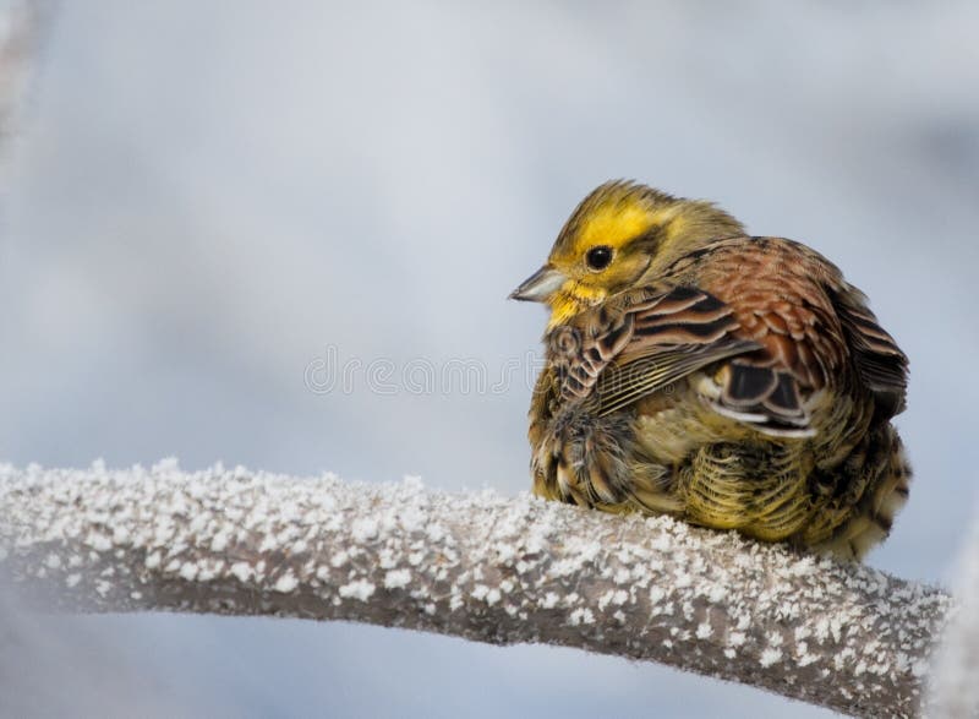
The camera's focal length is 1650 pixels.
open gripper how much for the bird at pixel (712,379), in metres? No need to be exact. around 0.08 m
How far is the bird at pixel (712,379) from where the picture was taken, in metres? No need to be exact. around 0.28 m
